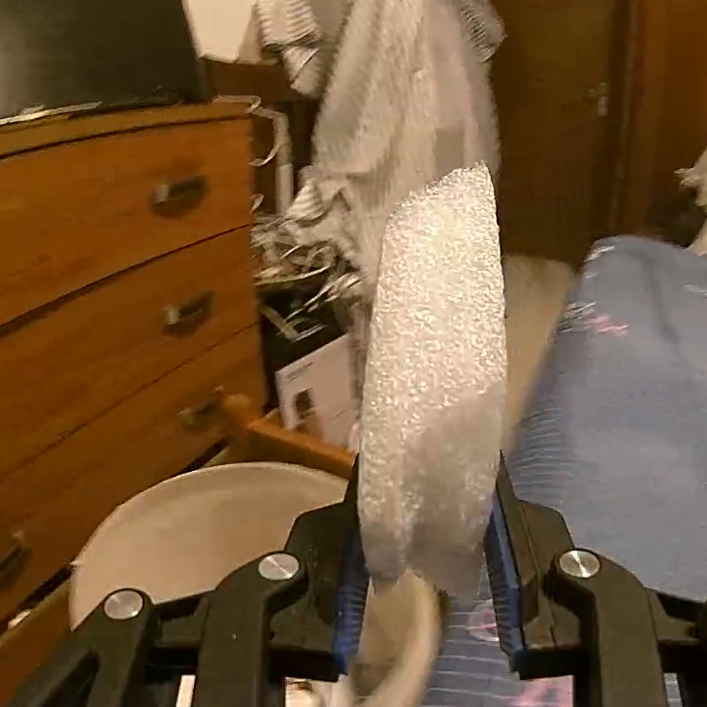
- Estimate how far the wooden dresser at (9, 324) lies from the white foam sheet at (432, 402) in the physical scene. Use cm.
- The distance is about 59.0 cm.
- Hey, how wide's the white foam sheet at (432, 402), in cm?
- I'd put it at 2.3 cm.
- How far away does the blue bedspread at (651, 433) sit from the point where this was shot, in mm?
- The depth is 507 mm.
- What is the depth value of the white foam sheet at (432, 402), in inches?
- Its depth is about 3.2 in.
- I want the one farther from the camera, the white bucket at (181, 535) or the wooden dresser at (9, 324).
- The wooden dresser, by depth.
